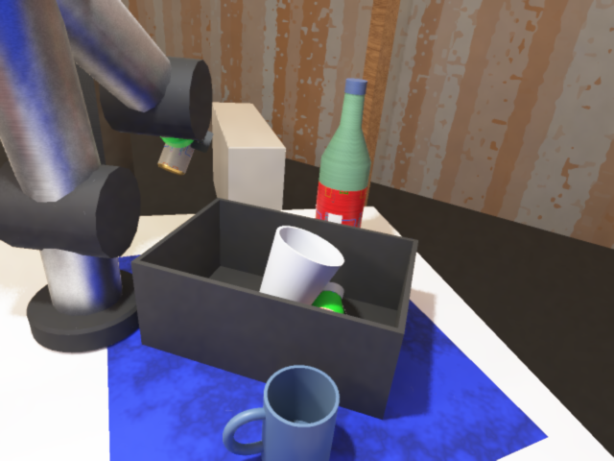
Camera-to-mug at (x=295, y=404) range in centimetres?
Around 42.4 centimetres.

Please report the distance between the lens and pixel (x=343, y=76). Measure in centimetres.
Around 279.4 centimetres.

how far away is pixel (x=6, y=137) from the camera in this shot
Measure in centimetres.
Around 38.8 centimetres.

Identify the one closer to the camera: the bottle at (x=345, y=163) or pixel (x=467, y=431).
Pixel (x=467, y=431).

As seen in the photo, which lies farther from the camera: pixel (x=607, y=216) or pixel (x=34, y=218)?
Pixel (x=607, y=216).

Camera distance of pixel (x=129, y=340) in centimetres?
Around 52.0 centimetres.

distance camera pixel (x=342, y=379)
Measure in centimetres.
Around 44.1 centimetres.

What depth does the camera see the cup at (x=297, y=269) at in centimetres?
Around 46.5 centimetres.

